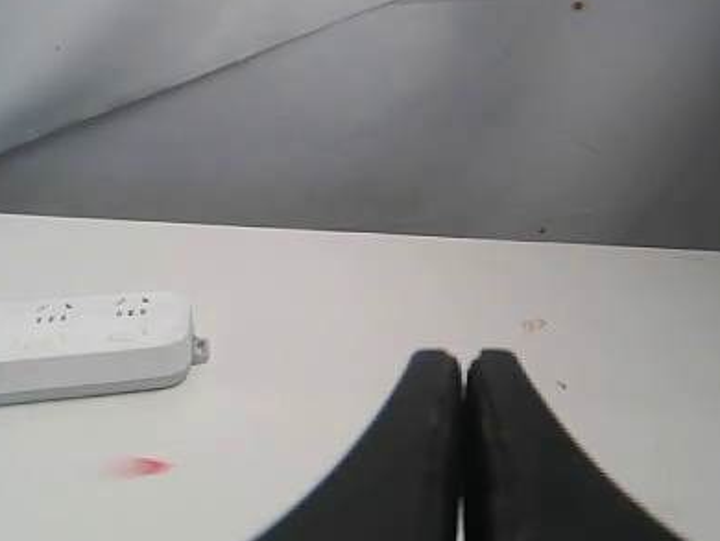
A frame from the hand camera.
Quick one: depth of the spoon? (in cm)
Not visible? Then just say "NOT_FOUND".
NOT_FOUND
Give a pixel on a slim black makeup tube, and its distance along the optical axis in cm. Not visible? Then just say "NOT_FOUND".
NOT_FOUND
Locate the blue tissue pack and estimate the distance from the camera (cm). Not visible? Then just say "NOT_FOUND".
NOT_FOUND
